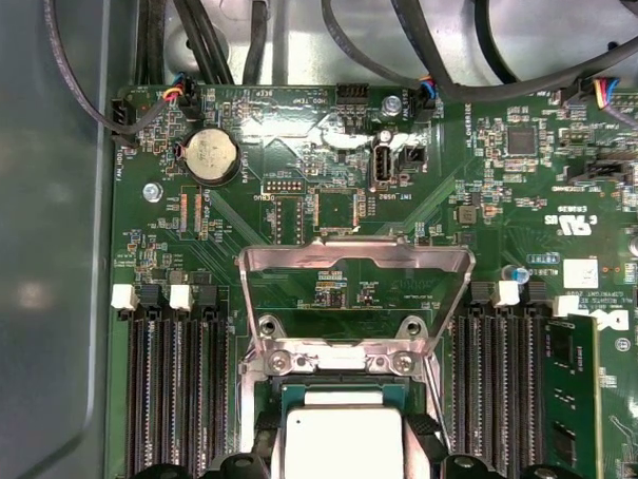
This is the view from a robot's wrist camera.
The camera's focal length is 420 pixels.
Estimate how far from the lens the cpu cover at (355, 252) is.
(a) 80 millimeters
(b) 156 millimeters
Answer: (b) 156 millimeters
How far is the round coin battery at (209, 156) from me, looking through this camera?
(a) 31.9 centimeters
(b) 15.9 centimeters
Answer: (b) 15.9 centimeters
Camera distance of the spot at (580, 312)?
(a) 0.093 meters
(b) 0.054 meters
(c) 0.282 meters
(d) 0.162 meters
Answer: (d) 0.162 meters
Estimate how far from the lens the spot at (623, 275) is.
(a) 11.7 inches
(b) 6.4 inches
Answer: (b) 6.4 inches
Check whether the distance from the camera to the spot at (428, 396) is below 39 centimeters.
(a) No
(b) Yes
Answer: (b) Yes
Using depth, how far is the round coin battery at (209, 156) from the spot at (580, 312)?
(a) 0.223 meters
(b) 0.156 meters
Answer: (b) 0.156 meters
